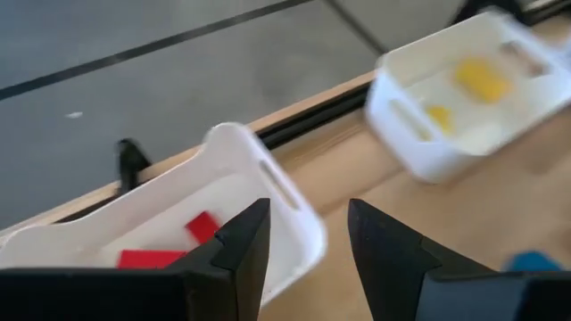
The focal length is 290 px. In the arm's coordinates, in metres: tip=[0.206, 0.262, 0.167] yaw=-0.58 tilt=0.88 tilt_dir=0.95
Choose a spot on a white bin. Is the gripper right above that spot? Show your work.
White bin: pixel (268, 183)
Spot straight below the gripper: (294, 269)
Offset right in the picture: about -0.023 m
Offset up in the picture: about 0.086 m
Picture right, in the arm's axes = (cos(yaw), sin(yaw)) = (cos(-0.58), sin(-0.58)) = (0.836, -0.548)
Picture up, in the arm's axes = (-sin(yaw), cos(yaw)) = (0.548, 0.836)
Move = offset right * picture right + offset up * picture up = -0.023 * (0.836, -0.548) + 0.086 * (0.548, 0.836) = (0.028, 0.084) m
New position = tip + move = (0.206, 0.262) + (0.028, 0.084) = (0.234, 0.346) m
Length of the move = sqrt(0.028^2 + 0.084^2) = 0.089 m
Lined up (within 0.02 m)? 0.089 >= 0.02, so no
